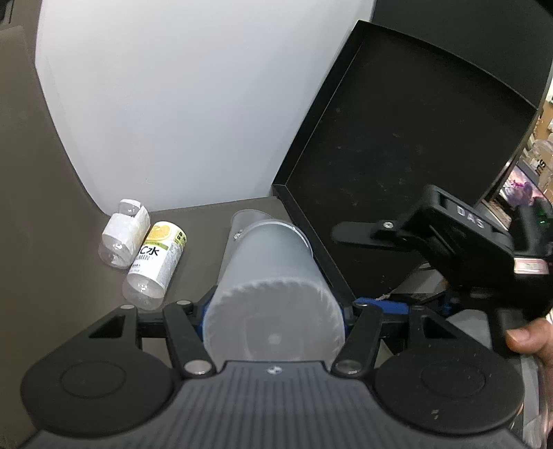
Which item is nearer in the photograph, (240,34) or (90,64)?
(90,64)

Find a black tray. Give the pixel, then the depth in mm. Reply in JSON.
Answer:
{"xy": [397, 155], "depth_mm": 352}

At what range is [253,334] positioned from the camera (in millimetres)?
96

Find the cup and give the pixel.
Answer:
(272, 293)

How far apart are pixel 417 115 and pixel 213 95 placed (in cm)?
32.6

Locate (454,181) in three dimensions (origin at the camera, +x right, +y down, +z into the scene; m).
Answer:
(0.233, -0.069, 0.273)

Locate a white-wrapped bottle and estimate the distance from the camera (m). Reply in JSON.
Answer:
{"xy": [122, 238], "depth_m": 0.333}

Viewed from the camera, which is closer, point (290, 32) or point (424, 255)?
point (424, 255)

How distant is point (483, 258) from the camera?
0.12 m

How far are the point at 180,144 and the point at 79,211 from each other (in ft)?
0.69

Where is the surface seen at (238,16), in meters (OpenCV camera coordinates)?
(-0.054, -0.333, 0.292)

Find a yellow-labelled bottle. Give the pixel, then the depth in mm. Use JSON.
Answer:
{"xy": [155, 263], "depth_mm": 326}

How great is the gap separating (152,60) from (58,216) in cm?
26.1

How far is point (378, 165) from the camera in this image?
1.263 ft

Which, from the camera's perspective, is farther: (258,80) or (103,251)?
(258,80)

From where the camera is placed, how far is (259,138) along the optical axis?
1.579 ft

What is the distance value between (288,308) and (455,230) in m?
0.10

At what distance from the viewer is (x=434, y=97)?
0.930 ft

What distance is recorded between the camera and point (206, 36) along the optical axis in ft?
0.99

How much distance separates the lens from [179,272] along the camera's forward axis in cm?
38.5

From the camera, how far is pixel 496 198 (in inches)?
11.20
